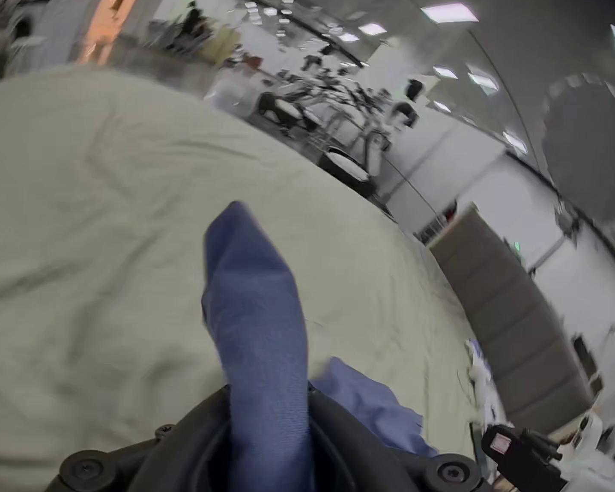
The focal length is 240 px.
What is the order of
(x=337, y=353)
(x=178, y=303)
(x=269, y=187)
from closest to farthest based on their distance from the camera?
(x=178, y=303), (x=337, y=353), (x=269, y=187)

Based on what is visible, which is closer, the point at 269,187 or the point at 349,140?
the point at 269,187

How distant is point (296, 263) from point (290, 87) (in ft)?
12.416

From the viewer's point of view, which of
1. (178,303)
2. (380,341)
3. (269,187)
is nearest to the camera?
(178,303)

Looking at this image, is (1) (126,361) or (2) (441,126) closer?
(1) (126,361)

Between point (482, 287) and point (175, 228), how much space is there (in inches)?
46.53

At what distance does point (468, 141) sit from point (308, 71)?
2371 millimetres

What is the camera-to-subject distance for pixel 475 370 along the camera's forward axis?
55.6 cm

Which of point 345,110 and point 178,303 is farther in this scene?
point 345,110

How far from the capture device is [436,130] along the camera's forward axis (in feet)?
10.445

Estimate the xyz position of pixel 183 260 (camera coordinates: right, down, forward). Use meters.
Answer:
(-0.146, 0.015, 0.263)

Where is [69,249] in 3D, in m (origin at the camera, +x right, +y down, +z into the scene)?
(-0.243, -0.004, 0.169)

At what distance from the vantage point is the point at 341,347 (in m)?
0.329

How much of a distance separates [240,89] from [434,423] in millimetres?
6064

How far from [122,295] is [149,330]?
0.045 metres

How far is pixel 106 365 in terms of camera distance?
135 mm

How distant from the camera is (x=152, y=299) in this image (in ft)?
0.674

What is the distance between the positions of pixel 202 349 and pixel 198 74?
548.4 centimetres

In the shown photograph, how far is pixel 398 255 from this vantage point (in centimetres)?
81.4

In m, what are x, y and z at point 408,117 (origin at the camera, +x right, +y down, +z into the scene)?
(1.045, -1.302, 2.146)

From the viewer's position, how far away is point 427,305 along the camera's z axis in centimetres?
68.4

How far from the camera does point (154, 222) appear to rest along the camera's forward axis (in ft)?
0.891

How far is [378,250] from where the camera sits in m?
0.716
